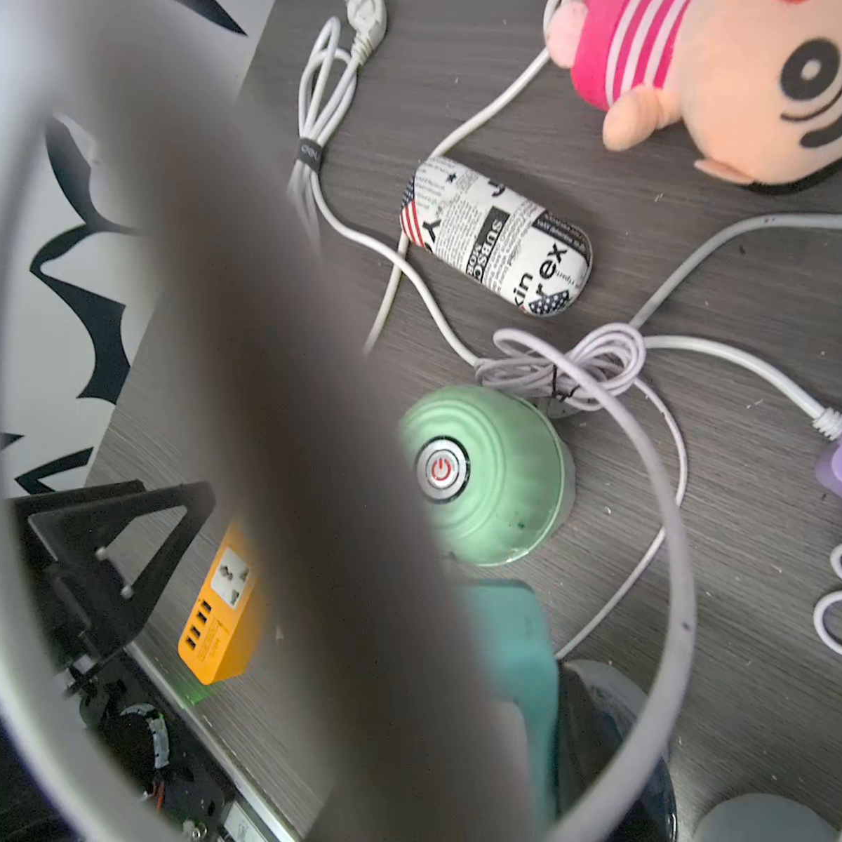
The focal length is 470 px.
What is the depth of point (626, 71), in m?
0.265
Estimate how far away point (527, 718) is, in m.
0.077
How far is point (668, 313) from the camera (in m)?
0.293
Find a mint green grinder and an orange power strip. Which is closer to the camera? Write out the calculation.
Mint green grinder: pixel (487, 451), depth: about 20.6 cm
Orange power strip: pixel (220, 638), depth: about 36.3 cm
Compare the depths: 20.6 < 36.3
Answer: mint green grinder
